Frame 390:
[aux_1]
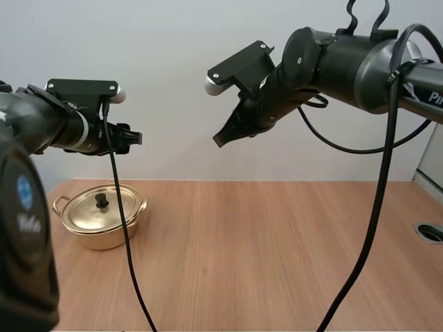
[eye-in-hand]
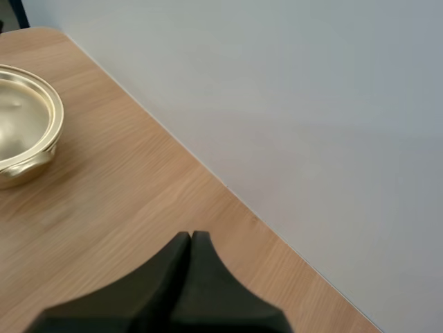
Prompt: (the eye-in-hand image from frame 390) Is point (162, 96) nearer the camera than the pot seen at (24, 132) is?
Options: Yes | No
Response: No

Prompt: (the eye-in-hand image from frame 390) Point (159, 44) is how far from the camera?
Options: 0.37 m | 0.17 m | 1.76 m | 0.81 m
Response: 0.37 m

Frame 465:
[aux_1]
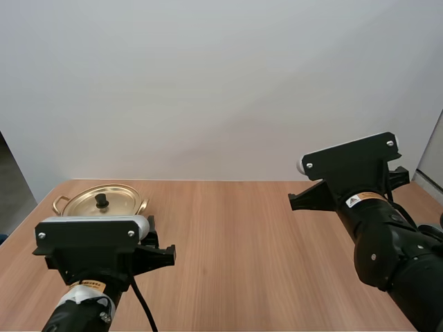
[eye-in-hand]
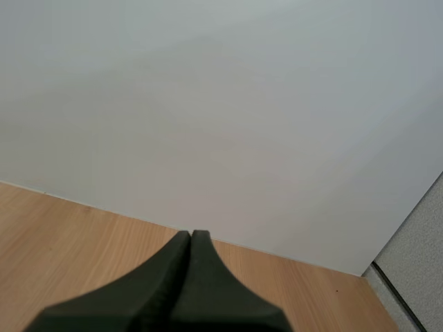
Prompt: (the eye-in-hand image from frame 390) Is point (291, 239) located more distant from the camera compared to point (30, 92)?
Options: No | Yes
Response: Yes

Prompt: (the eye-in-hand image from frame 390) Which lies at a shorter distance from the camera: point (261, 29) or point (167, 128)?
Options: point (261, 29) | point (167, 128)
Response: point (261, 29)

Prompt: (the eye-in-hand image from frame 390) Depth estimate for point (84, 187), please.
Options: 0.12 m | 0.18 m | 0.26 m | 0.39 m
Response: 0.39 m

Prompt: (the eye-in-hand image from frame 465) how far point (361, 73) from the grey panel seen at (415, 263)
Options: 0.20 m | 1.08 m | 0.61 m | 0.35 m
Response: 0.35 m

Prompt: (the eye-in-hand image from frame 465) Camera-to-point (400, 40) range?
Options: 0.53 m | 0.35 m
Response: 0.35 m

